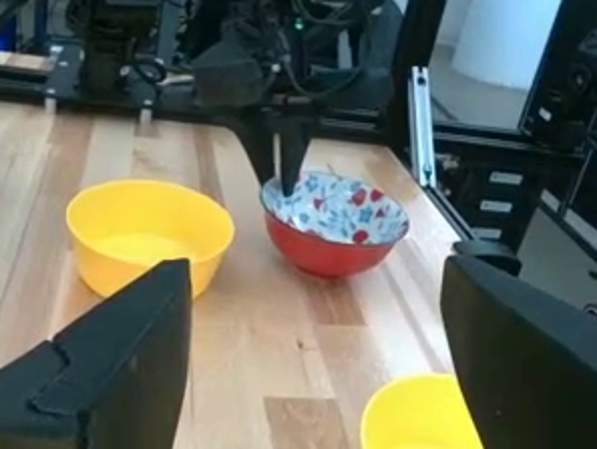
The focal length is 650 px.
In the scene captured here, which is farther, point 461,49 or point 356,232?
point 461,49

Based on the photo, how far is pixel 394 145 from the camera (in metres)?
0.833

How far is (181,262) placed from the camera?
105 millimetres

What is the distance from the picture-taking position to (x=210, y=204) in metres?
0.504

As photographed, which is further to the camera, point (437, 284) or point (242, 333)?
point (437, 284)

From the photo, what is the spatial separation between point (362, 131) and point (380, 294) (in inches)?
13.70

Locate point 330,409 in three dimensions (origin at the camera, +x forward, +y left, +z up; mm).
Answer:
(406, -19, -112)

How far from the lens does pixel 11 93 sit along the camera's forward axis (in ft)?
2.373

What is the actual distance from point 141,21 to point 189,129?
0.136 m

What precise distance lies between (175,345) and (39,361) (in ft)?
0.084

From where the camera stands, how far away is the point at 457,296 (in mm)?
103

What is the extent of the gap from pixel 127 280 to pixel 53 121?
1.135 ft

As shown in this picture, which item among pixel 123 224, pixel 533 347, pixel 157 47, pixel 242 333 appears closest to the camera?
pixel 533 347

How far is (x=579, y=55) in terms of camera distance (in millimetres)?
856

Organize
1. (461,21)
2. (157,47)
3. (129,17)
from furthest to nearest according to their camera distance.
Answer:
(461,21), (157,47), (129,17)

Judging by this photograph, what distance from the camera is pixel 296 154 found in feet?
1.712

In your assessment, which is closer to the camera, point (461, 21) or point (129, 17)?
point (129, 17)

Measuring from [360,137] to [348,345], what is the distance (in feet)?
1.368

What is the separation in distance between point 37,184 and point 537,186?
65.1cm

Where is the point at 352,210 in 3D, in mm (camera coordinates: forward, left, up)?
(575, -46, 13)

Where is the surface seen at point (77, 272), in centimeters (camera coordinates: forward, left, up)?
(47.2, 16.2, -3.5)

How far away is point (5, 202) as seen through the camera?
53.5cm

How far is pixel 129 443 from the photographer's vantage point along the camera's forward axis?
0.074 m
